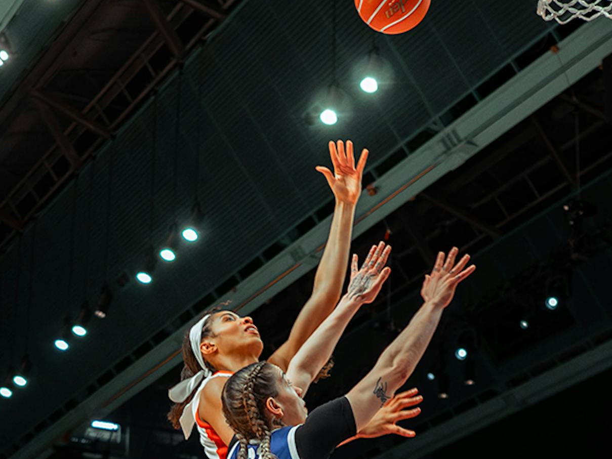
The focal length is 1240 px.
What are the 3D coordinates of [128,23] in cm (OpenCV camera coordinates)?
(-225, -262, 1568)

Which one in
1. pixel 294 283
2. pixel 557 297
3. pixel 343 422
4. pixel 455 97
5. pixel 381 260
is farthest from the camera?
pixel 294 283

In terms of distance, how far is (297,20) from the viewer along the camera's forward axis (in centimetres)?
1301

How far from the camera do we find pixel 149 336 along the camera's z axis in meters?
16.6

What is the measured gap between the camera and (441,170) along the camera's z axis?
13.4m

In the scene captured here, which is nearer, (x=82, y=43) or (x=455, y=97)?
(x=455, y=97)

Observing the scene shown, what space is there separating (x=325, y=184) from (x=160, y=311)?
3.65 m

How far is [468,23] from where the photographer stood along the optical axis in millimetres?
12098

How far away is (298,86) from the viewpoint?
43.6 feet

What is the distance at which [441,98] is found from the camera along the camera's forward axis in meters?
12.7

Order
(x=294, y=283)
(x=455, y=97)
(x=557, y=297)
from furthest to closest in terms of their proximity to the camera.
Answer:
(x=294, y=283)
(x=557, y=297)
(x=455, y=97)

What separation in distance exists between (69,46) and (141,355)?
4.40 metres

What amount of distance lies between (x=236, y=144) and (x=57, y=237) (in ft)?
13.2

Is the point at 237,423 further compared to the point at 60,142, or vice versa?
the point at 60,142

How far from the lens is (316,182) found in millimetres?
13788

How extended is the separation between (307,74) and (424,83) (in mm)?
1296

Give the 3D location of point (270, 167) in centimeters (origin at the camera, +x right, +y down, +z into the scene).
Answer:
(-41, -70, 1409)

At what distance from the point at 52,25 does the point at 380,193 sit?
412 cm

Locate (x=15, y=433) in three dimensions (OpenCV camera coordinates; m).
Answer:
(-4.58, 3.21, 19.23)

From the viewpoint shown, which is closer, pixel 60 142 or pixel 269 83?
pixel 269 83

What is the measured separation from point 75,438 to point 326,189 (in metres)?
7.40

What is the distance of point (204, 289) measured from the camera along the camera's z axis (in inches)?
619

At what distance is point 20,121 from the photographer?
666 inches
